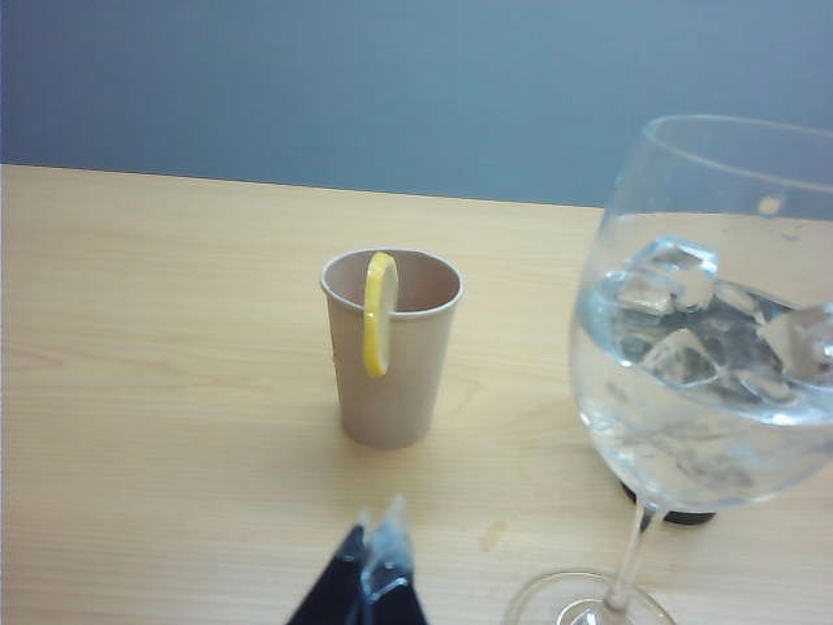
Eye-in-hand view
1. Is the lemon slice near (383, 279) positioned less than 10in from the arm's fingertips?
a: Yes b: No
a
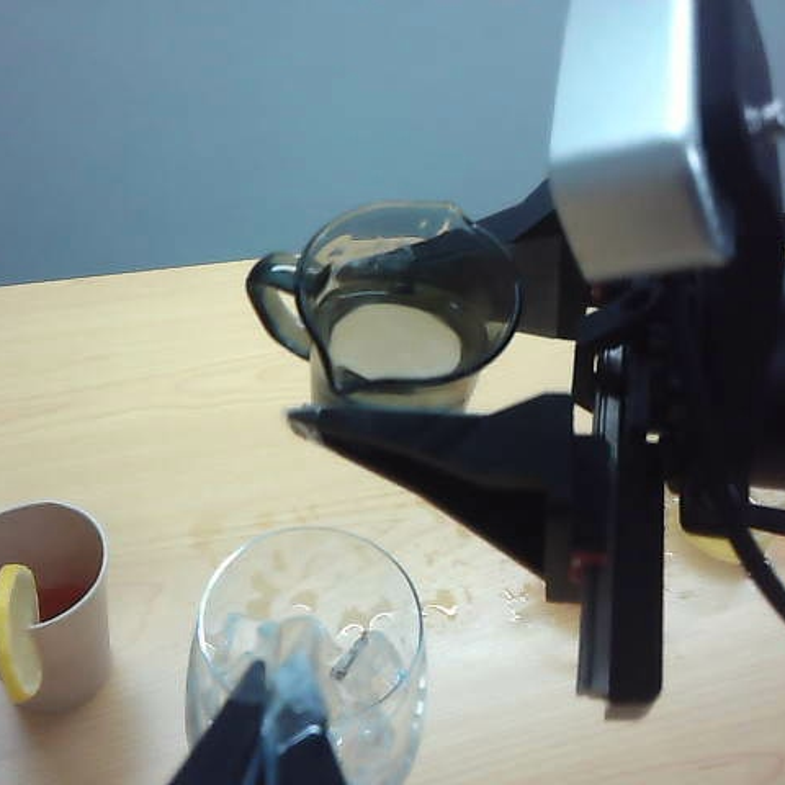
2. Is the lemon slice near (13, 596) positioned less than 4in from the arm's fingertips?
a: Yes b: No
b
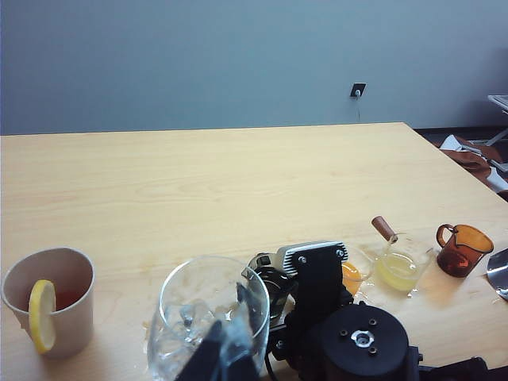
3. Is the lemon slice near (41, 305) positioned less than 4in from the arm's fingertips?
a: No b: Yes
a
